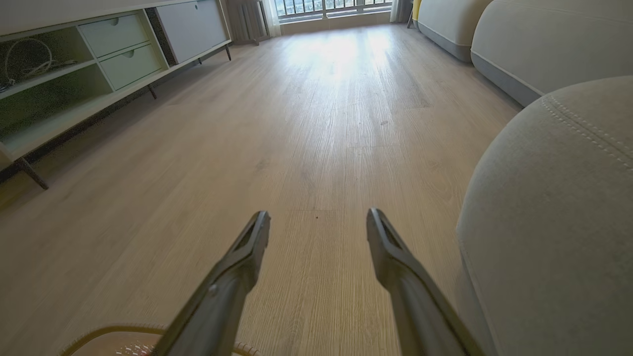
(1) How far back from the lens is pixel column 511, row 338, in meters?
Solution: ~0.238 m
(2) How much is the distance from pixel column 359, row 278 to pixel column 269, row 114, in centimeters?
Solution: ~92.1 cm
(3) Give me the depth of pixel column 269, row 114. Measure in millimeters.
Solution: ~1185 mm
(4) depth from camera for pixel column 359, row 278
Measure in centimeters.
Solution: ~47.6 cm
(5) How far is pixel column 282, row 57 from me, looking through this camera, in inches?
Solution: ~85.6 in
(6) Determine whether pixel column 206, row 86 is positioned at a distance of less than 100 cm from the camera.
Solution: No
